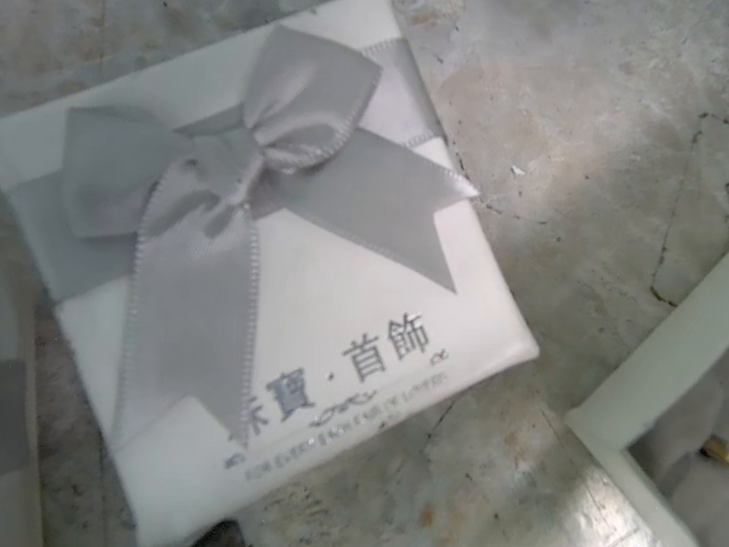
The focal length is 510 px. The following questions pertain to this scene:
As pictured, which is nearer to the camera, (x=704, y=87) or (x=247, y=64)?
(x=247, y=64)

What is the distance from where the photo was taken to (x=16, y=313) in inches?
4.85

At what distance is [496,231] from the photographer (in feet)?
0.428

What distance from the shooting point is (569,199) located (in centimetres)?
12.9

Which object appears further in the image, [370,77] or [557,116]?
[557,116]

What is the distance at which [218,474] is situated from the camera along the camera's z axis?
94 mm

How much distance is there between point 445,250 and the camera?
92mm

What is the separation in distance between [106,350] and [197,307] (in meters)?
0.015

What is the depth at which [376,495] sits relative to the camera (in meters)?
0.129

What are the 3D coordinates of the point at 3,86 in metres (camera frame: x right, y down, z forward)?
(-0.080, -0.041, 0.141)

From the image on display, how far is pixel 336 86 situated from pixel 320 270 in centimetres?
3.1

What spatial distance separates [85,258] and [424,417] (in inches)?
2.99

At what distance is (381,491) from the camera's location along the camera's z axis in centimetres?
12.9

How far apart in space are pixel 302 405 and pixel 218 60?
5.8 centimetres

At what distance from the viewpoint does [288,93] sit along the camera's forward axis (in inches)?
3.73

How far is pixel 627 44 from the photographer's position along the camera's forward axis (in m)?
0.130

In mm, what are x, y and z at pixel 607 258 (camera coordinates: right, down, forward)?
(65, -4, 127)

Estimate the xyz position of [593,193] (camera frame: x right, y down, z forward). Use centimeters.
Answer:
(6.2, -2.0, 12.9)

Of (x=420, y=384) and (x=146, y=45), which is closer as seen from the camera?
(x=420, y=384)

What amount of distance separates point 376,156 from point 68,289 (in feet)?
0.172

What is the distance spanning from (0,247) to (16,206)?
0.047m
